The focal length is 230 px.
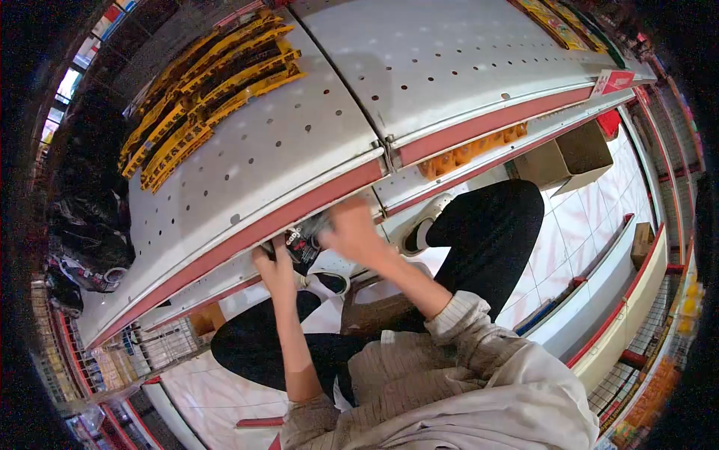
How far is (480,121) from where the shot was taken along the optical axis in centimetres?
15.5

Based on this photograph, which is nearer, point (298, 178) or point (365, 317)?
point (298, 178)

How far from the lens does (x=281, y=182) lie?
151mm

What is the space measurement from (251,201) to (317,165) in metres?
0.054

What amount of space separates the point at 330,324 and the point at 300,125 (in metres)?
0.858

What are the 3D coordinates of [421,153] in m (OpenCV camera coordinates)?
(0.048, -0.059, 0.167)

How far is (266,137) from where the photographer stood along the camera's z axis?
0.154 metres

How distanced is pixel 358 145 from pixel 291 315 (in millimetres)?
263

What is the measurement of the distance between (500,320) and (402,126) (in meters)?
1.061

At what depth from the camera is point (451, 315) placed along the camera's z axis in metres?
0.331

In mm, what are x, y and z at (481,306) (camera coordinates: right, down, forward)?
(208, 129, 338)

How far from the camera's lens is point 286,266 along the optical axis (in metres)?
0.308

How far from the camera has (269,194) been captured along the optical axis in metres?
0.151

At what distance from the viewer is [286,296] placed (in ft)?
0.997

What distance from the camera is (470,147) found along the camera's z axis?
381mm

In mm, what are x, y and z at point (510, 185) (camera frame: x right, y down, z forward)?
(327, -97, 414)

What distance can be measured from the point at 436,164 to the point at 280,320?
374 millimetres

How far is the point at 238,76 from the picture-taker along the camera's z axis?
0.121m

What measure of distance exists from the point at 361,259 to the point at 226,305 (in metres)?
0.869
